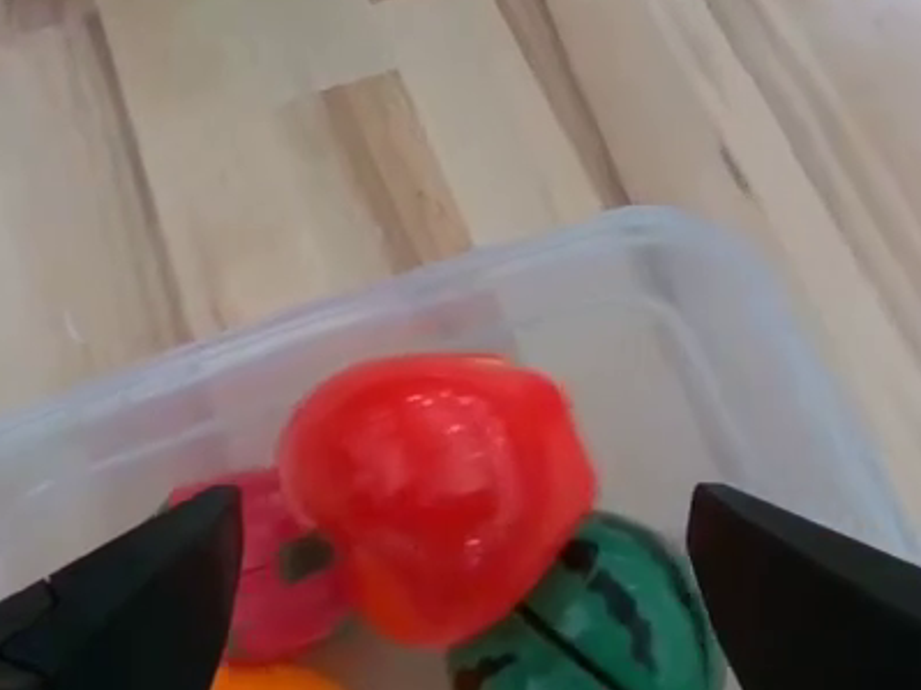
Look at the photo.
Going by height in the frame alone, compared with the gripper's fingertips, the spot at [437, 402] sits higher.
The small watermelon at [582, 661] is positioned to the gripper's right.
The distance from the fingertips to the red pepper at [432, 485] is 23 millimetres.
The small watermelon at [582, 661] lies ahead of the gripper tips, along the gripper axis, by 22 millimetres.
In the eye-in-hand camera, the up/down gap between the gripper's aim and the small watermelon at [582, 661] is 46 millimetres down.
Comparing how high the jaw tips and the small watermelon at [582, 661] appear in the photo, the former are higher.
